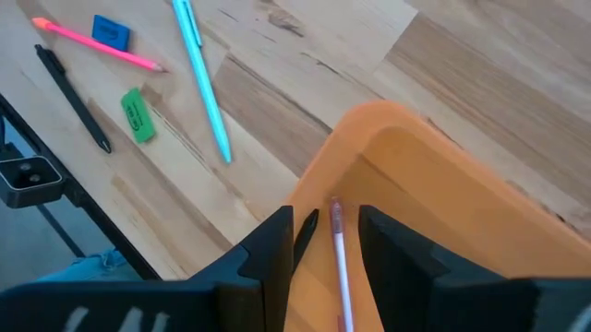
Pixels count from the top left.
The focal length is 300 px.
How far must I push the gripper forward so the fingertips line up with the black pen seen at (46, 54)? 23.4 cm.
How far does the arm still need to advance before the fingertips are even with the pink pen seen at (42, 22)? 23.8 cm.
In the wrist cam, what up/down offset separates the end effector's pointing axis from the pink pen seen at (42, 22)? Up by 8.7 cm.
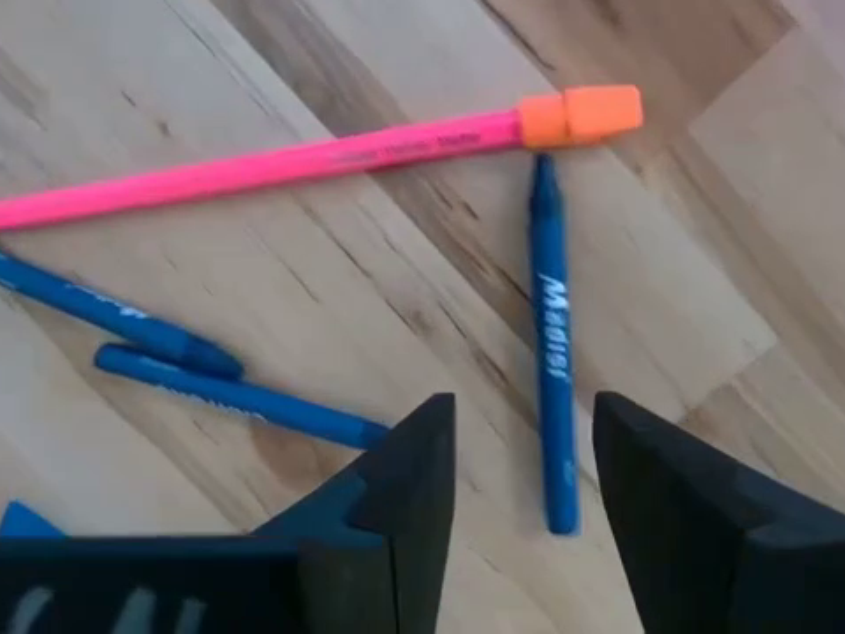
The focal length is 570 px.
How far must I push the gripper forward so the fingertips line up with the orange eraser seen at (574, 117)? 3.4 cm.
How far does the arm still need to advance before the fingertips are even with the blue crayon seen at (152, 333)? 3.8 cm.
In the wrist cam, what up/down offset separates the end effector's pointing axis from the orange eraser seen at (574, 117)? Up by 5.3 cm.
